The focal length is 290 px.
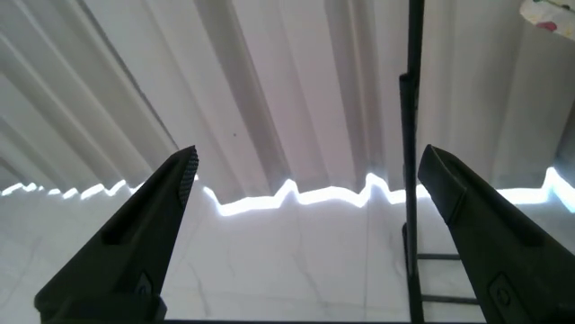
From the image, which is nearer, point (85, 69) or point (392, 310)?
point (392, 310)

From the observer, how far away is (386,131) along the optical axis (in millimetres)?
1085

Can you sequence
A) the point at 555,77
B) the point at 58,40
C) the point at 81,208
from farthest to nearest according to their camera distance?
the point at 81,208 → the point at 58,40 → the point at 555,77

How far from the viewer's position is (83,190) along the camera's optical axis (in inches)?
68.09

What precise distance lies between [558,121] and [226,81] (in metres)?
1.074

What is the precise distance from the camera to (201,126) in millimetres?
1167

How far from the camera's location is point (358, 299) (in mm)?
982

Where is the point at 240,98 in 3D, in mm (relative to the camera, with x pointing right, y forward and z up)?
(-156, 1052, 229)

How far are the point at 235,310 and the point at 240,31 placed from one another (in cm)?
96.0

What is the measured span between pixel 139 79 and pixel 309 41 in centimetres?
64.6

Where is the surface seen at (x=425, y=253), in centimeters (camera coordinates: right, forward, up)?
(49.2, 101.1, -31.5)

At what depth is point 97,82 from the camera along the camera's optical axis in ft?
4.113

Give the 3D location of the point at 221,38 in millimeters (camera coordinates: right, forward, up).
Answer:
(-194, 909, 386)

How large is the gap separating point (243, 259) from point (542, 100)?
3.823ft

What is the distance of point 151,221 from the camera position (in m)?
0.147

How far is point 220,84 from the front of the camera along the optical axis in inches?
39.60

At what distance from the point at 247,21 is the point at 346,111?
0.440 metres

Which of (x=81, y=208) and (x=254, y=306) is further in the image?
(x=81, y=208)

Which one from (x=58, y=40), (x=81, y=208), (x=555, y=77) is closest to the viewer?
(x=555, y=77)

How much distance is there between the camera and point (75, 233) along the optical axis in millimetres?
1538

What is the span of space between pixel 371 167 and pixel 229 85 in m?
0.663

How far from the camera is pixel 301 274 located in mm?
1092

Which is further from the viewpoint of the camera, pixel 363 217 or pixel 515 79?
pixel 363 217
